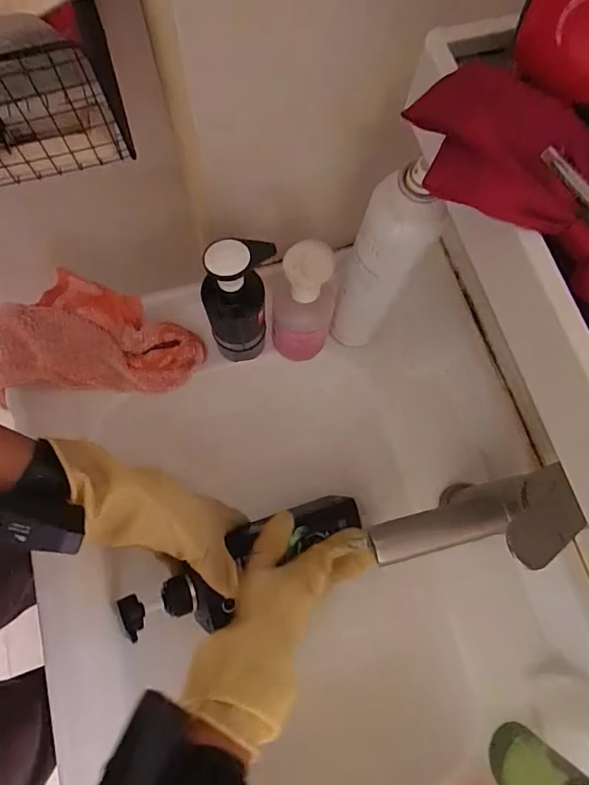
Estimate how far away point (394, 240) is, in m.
0.355
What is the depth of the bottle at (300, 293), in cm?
42.8
